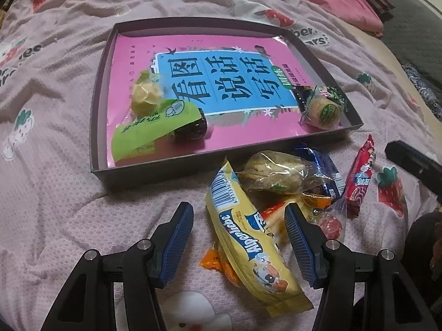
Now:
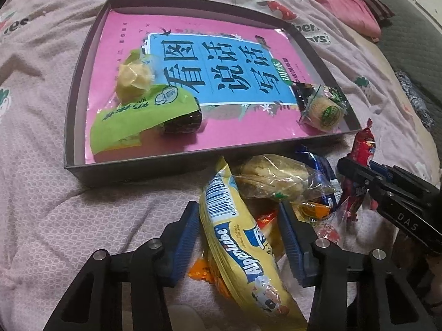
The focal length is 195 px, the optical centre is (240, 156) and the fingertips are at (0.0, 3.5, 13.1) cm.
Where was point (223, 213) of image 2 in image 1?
[226, 203]
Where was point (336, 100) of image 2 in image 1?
[334, 98]
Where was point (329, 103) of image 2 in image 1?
[326, 102]
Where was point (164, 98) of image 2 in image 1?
[172, 110]
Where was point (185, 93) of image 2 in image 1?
[190, 105]
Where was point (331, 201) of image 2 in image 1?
[333, 192]
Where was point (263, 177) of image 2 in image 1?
[262, 171]
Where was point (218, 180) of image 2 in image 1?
[221, 175]
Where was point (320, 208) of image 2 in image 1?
[322, 199]
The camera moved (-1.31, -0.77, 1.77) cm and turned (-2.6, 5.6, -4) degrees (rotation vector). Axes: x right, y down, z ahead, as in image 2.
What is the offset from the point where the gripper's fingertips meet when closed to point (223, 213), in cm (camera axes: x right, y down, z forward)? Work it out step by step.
In image 1: (226, 203)
Lens distortion: small
With the camera's turn undone = (226, 203) rotated by (2.6, -5.6, 4) degrees = (204, 193)
Parallax in y = 193 - 213 = -20 px
Pixels from centre = 193 - 156 = 37 px
Depth = (focal length · move down - pixels from centre · move ahead) / parallax = (195 · (-0.77) - 37 · 1.77) / (-20) = (-150.15 - 65.49) / (-20) = -215.64 / (-20) = 10.8 cm
Right of the camera ≈ -1.0 cm
Down from the camera ≈ 3.3 cm
From the fingertips = (right, down, depth) - fingertips = (-1.0, 3.3, 10.8) - (0.0, 3.5, 13.1) = (-1.0, -0.2, -2.3) cm
Would closing now pinch that exact spot? yes
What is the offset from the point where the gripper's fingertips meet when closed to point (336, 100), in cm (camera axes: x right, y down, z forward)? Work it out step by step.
In image 1: (334, 98)
Lens distortion: significant, but it mostly cancels in the depth
With the camera's turn undone = (334, 98) rotated by (2.6, -5.6, 4) degrees = (317, 97)
Parallax in x = 317 - 336 = -19 px
Pixels from centre = 317 - 240 = 77 px
Depth = (focal length · move right - pixels from centre · move ahead) / parallax = (195 · (-1.31) - 77 · 1.77) / (-19) = (-255.45 - 136.29) / (-19) = -391.74 / (-19) = 20.6 cm
Right of the camera ≈ 11.4 cm
Down from the camera ≈ -6.6 cm
From the fingertips = (right, down, depth) - fingertips = (11.4, -6.6, 20.6) - (0.0, 3.5, 13.1) = (11.4, -10.1, 7.5) cm
Would closing now pinch that exact spot? no
